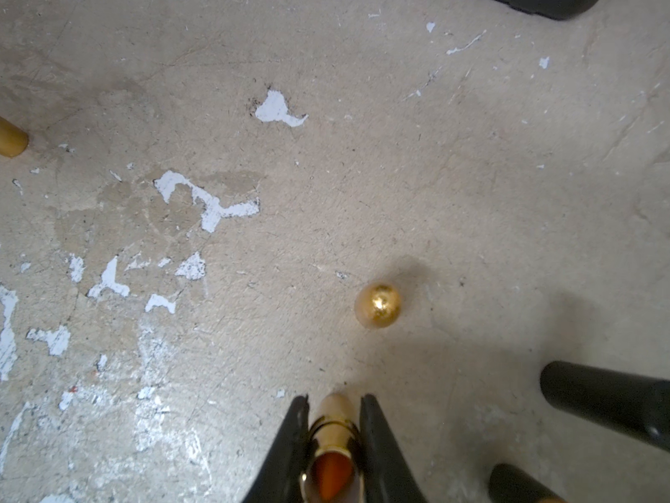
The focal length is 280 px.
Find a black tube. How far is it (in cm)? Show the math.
Pixel: (653, 409)
Edges: (616, 430), (637, 375)
Size in the image = √((637 - 616)² + (430 - 375)²) = 59 px
Physical size ≈ 2.0 cm
Depth = focal length × physical size / size in the image = 280 × 2.0 / 59 = 9.5 cm
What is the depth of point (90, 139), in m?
0.17
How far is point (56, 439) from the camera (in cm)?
13.2
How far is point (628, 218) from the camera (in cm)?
14.7
